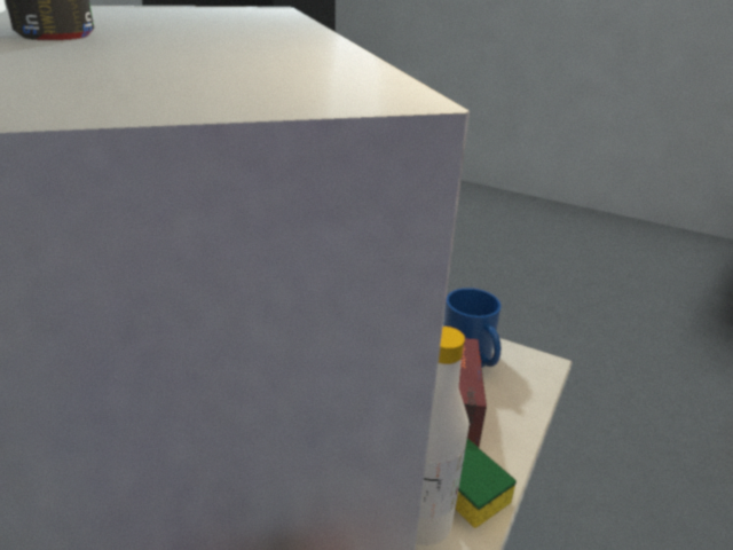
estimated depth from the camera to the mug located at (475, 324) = 77.8 cm.
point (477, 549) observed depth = 57.4 cm.
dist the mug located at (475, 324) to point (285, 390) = 44.8 cm.
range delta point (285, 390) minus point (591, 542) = -90.3 cm.
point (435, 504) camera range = 54.7 cm.
